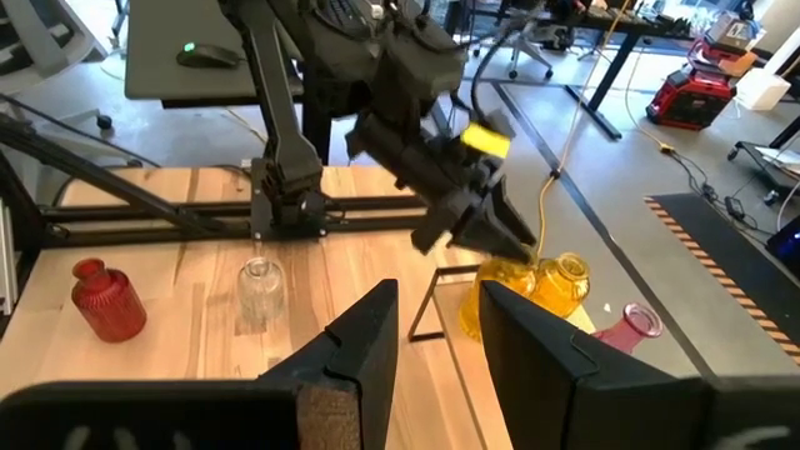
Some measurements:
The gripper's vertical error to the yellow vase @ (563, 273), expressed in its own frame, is 151 millimetres down.
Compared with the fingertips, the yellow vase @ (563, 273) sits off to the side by 160 millimetres to the right.
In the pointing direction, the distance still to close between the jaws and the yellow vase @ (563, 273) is 303 millimetres.
